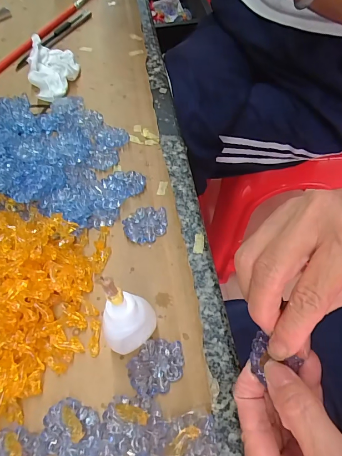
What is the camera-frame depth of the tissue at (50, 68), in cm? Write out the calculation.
Opposite edges: (38, 36), (38, 99)
Actual span parallel to the image plane ~ 7.3 cm
Apparent span = 99 - 36 = 63 px
Focal length ~ 330 px
Depth = focal length * actual span / apparent span = 330 * 7.3 / 63 = 38.2 cm
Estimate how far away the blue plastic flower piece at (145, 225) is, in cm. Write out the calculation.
Opposite edges: (122, 223), (167, 223)
Actual span parallel to the image plane ~ 3.8 cm
Apparent span = 167 - 122 = 45 px
Depth = focal length * actual span / apparent span = 330 * 3.8 / 45 = 27.9 cm
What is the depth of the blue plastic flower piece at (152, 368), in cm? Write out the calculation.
Opposite edges: (151, 339), (151, 397)
Actual span parallel to the image plane ~ 3.9 cm
Apparent span = 397 - 339 = 58 px
Depth = focal length * actual span / apparent span = 330 * 3.9 / 58 = 22.2 cm
